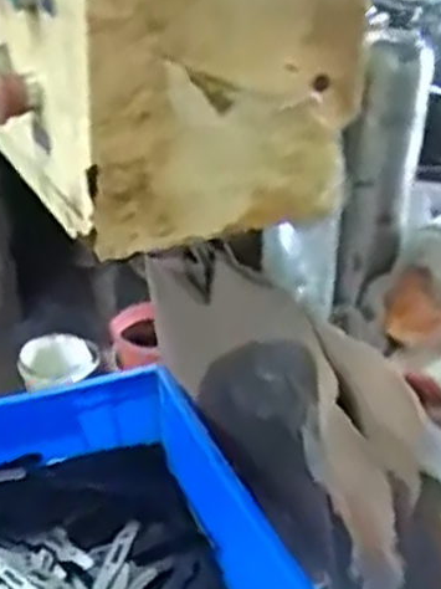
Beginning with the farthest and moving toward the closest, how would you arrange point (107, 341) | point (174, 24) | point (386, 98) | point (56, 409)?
point (107, 341) > point (56, 409) > point (386, 98) > point (174, 24)

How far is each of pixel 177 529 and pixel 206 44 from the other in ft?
1.61

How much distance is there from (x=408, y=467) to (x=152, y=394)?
428 mm

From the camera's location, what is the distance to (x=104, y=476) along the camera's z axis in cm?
97.8

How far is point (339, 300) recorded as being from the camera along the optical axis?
787mm

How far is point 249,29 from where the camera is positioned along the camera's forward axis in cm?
59.4

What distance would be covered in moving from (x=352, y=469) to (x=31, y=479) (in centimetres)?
42.3

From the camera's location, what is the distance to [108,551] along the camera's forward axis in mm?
870

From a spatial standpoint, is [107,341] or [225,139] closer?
[225,139]

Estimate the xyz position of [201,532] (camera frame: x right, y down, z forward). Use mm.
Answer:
(-18, 226, 876)

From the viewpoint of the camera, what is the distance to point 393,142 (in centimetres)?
75.6

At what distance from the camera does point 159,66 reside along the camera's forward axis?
0.57 m

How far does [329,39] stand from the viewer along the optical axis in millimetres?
620

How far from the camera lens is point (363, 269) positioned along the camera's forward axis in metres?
0.81

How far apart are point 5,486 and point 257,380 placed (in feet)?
1.03

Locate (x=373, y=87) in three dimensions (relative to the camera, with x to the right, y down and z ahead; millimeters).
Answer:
(119, -162, 733)

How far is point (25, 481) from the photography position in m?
0.95

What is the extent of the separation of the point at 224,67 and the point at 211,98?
2.2cm

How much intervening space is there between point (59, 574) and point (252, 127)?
45.9 centimetres

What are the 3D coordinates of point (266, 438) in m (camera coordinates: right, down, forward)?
(0.042, 0.131, 0.848)

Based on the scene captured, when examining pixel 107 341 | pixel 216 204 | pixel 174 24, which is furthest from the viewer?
pixel 107 341

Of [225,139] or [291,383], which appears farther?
[291,383]

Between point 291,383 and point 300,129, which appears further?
point 291,383
